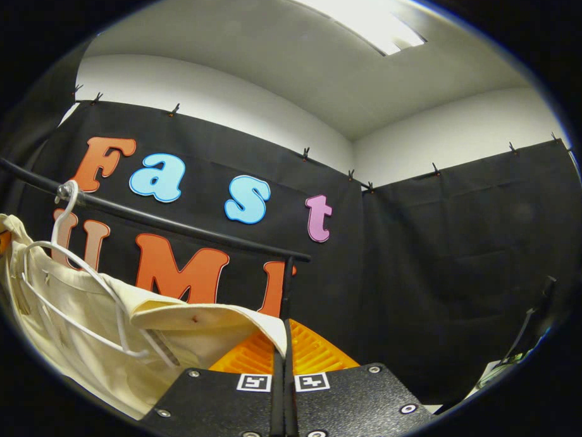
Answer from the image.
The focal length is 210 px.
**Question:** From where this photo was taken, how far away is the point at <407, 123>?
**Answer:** About 2009 mm

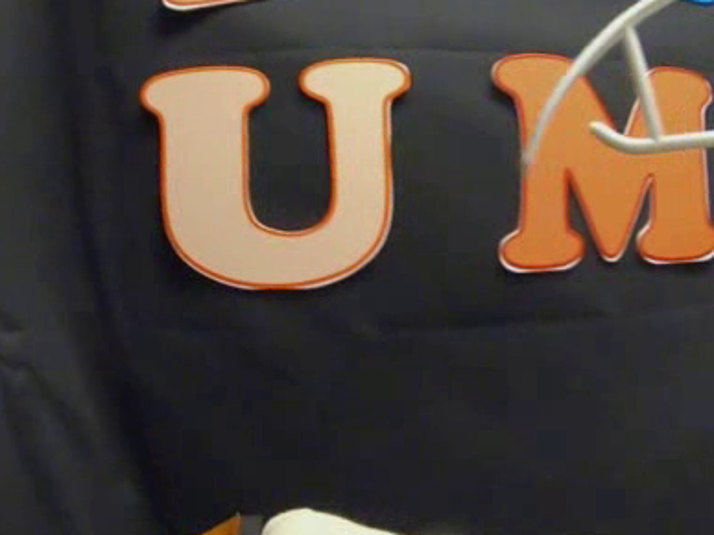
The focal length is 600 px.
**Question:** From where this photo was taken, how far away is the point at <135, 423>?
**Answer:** About 790 mm

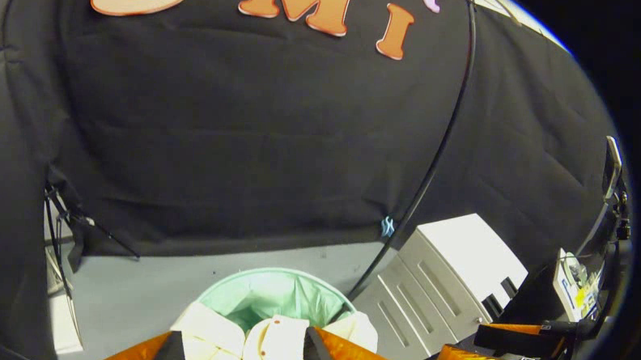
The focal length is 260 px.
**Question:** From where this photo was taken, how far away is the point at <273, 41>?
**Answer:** About 666 mm

